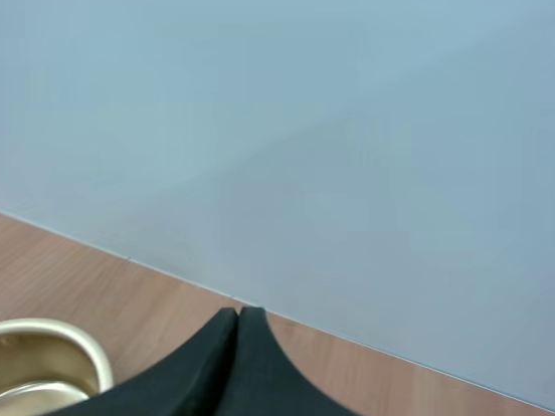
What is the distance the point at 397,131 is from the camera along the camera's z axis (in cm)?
25.6

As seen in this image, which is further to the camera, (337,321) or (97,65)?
(337,321)

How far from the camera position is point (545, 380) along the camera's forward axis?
324mm

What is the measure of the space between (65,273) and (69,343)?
16.6 cm

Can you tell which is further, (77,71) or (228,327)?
(77,71)

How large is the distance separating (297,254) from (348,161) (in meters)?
0.111

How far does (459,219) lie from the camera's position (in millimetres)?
274

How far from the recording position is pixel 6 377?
322 mm

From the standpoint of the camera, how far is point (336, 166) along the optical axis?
28.9 centimetres

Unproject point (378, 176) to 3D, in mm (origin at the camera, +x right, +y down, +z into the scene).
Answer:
(73, -23, 280)

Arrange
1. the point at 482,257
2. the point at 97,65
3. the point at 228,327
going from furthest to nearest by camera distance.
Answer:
1. the point at 97,65
2. the point at 482,257
3. the point at 228,327

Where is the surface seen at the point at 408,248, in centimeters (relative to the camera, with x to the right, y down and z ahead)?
(10.4, 3.2, 30.4)

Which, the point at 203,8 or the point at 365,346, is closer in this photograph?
the point at 203,8

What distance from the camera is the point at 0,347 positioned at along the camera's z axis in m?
0.308

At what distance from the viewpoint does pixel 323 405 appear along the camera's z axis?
0.201 feet

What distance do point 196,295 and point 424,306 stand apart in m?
0.240

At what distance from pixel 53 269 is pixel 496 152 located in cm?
45.9

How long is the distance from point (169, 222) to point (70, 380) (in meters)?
0.165

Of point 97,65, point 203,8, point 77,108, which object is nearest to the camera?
point 203,8

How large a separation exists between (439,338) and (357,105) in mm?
225

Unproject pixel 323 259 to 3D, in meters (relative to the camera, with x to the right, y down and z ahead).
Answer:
(0.041, 0.046, 0.346)

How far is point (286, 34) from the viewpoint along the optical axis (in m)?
0.250

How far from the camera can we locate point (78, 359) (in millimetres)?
308
